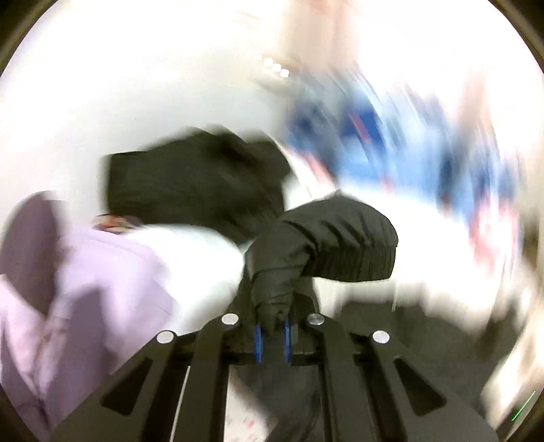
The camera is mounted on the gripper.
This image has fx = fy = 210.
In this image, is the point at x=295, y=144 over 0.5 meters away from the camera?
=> Yes
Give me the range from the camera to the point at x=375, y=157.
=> Roughly 0.79 meters
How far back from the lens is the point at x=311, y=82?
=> Roughly 0.69 meters
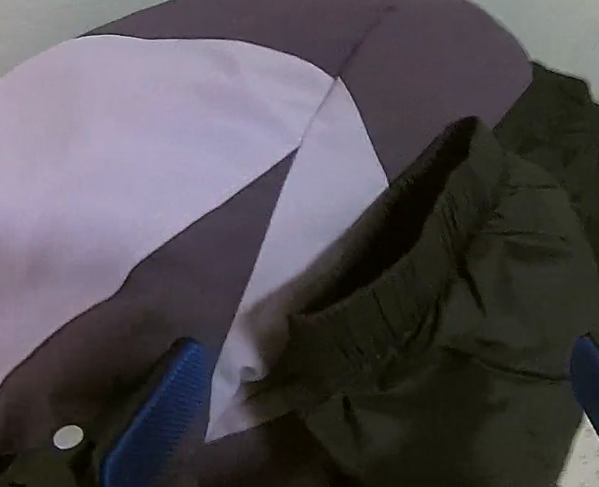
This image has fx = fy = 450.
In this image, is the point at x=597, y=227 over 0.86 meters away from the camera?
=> No
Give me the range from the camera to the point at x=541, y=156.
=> Roughly 0.44 meters
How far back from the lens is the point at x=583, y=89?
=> Roughly 0.49 meters
